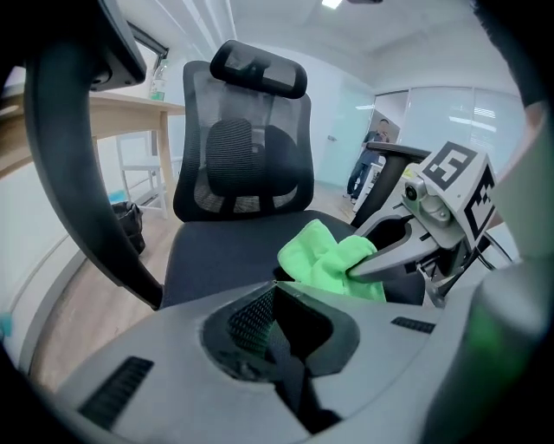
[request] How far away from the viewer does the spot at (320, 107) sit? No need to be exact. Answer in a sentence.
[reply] The spot at (320, 107) appears at a camera distance of 81 in.
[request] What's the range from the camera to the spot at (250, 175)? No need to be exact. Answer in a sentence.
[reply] The spot at (250, 175) has a depth from the camera of 14 in.
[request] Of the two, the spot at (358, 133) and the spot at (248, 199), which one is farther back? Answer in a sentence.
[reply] Of the spot at (358, 133) and the spot at (248, 199), the camera is farther from the spot at (358, 133).
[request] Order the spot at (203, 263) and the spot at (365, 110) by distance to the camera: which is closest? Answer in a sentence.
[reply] Of the spot at (203, 263) and the spot at (365, 110), nearest the camera position is the spot at (203, 263).
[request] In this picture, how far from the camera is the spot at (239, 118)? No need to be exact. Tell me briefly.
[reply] The depth of the spot at (239, 118) is 13 in.
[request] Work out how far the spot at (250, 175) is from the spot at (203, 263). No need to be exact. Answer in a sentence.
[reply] The spot at (250, 175) and the spot at (203, 263) sit about 11 in from each other.
